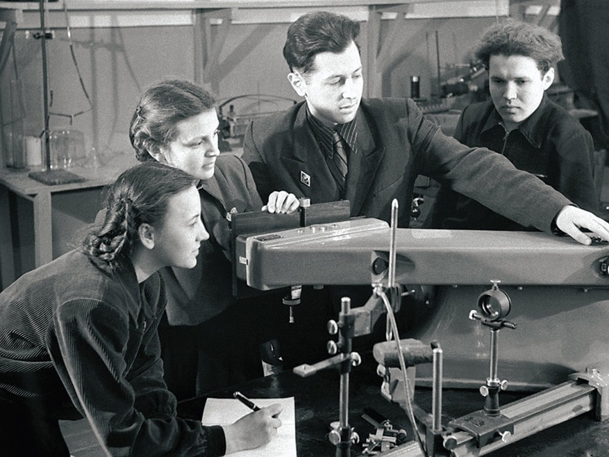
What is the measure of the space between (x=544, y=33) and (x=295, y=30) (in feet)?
3.15

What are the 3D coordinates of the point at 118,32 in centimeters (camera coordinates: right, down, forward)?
(-80, -84, 360)

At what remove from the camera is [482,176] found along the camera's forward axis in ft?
7.28

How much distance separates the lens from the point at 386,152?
7.61 ft

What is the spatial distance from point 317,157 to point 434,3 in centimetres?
123

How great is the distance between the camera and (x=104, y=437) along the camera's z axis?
1421 mm

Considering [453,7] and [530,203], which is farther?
[453,7]

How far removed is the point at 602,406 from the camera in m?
1.70

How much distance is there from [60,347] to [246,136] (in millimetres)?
1002

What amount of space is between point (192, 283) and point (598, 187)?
1.55m

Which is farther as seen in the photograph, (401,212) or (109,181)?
(109,181)

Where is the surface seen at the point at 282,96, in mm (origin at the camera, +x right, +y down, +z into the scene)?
(-83, -513, 3241)

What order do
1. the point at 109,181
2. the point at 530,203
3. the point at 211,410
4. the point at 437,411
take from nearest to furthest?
the point at 437,411 < the point at 211,410 < the point at 530,203 < the point at 109,181

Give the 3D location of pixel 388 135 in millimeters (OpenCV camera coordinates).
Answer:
(234, -261, 2324)

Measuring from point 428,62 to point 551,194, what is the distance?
4.04 ft

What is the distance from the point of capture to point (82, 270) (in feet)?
4.82

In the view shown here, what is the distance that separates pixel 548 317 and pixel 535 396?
0.20 meters

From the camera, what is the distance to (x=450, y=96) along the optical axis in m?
2.90

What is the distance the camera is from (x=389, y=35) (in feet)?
10.3

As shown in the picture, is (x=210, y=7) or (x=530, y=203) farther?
(x=210, y=7)

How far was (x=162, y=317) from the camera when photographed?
6.93 feet

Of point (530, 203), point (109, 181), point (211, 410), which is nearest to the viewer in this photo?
point (211, 410)

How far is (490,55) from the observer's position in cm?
261
